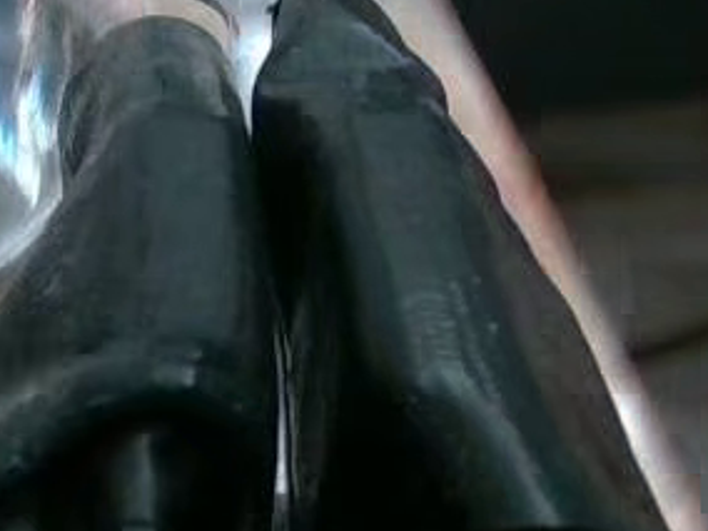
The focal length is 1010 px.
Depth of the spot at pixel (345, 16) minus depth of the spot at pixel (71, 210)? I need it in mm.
Depth difference is 23 mm.
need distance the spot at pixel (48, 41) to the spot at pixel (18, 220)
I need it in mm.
Roughly 39 mm.
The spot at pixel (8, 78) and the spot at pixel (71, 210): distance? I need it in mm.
Roughly 156 mm.
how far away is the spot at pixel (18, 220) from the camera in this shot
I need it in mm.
Estimated at 202 mm.
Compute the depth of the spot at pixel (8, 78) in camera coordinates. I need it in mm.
I'd say 208 mm.
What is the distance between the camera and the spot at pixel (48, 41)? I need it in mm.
Around 200 mm.
